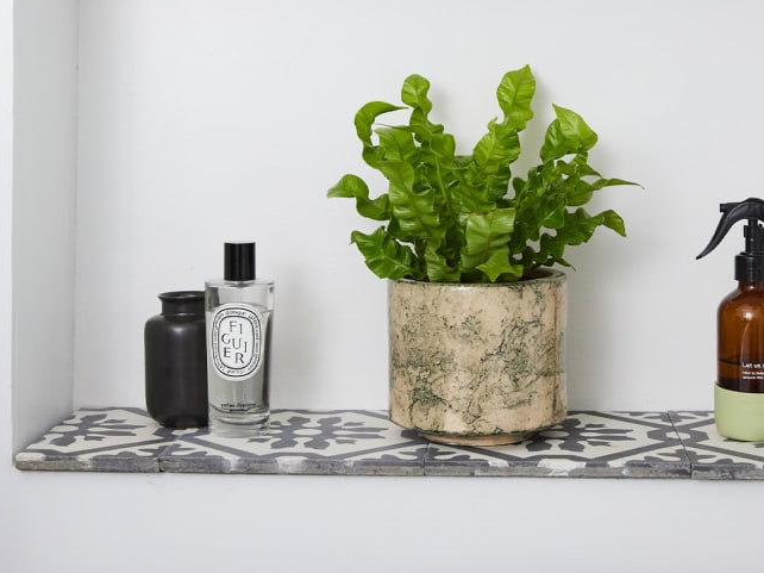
Depth estimate for the point at <48, 166>, please.
Answer:
around 1.39 metres
Give an estimate of the distance between the glass perfume bottle at <238, 344> and the speckled beige pot at <477, 359>.
Answer:
around 0.19 metres
Find the depth of the glass perfume bottle at <238, 344>.
Answer:
around 1.35 metres
How far apart, point to point, are the point at <48, 166> and the spray bottle nozzle at <752, 234>?
Answer:
around 0.56 metres
If I'm looking through this camera, how far away is the point at <444, 80>?
Answer:
around 1.45 metres
From the camera, how far is the spray bottle nozzle?
Answer:
around 1.36 metres
Depth to the point at <52, 219>, please.
Answer:
around 1.41 metres
How far from the camera would you say the speckled beige pot at <477, 359> is?
Answer:
around 1.31 metres
